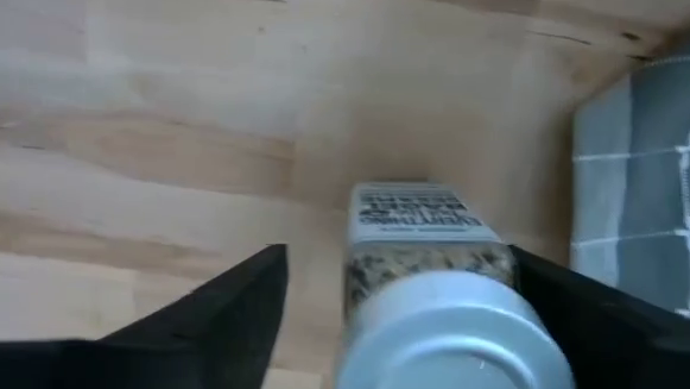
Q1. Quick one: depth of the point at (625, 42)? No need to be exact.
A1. About 15 centimetres.

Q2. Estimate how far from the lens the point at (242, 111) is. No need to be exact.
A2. The camera is 16 centimetres from the point at (242, 111).

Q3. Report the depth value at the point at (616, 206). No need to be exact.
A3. Its depth is about 15 centimetres.

